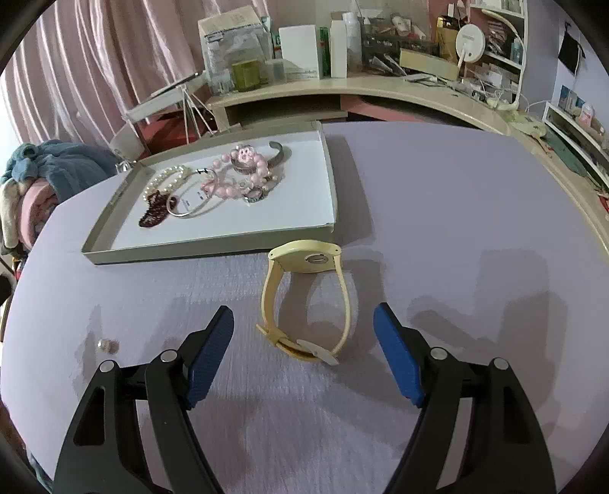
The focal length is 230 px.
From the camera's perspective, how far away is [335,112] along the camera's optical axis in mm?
607

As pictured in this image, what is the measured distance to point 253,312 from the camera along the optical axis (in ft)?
0.53

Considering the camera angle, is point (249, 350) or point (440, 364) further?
point (249, 350)

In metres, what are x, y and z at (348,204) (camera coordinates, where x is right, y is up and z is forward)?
(0.041, 0.040, 0.214)

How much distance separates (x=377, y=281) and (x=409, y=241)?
49 mm

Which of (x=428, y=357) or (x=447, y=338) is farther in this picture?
(x=447, y=338)

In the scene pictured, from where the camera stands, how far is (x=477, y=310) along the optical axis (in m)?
0.14

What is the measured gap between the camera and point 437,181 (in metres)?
0.22

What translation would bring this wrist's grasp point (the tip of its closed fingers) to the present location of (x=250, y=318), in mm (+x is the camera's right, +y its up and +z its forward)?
(-39, -14, 29)

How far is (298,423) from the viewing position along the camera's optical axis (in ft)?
0.37

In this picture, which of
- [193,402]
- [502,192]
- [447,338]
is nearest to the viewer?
[193,402]

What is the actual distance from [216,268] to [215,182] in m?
0.11

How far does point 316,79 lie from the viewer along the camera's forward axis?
57.5cm

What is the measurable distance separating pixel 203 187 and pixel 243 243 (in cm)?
12.4

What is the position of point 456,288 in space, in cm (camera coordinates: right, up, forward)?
(11.6, -3.2, 15.1)

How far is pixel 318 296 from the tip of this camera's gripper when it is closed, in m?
0.03

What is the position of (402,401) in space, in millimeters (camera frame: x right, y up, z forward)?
(60, -94, 112)

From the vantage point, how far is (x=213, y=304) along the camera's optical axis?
0.17 m

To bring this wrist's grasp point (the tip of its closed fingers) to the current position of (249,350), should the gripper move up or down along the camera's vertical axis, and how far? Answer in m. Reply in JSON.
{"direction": "down", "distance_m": 0.033}

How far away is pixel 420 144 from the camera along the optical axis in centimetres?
27.5

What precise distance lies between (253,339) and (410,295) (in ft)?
0.38

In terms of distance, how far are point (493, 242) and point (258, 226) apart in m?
0.22

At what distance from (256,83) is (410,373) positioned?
72.4 cm

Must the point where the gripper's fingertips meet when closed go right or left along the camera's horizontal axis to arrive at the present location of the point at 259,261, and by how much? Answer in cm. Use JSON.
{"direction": "left", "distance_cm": 3.6}

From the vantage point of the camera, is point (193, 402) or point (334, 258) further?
point (334, 258)

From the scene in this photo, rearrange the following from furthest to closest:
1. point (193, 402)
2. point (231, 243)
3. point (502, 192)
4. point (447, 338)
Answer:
1. point (502, 192)
2. point (231, 243)
3. point (447, 338)
4. point (193, 402)

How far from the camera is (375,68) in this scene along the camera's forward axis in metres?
0.60
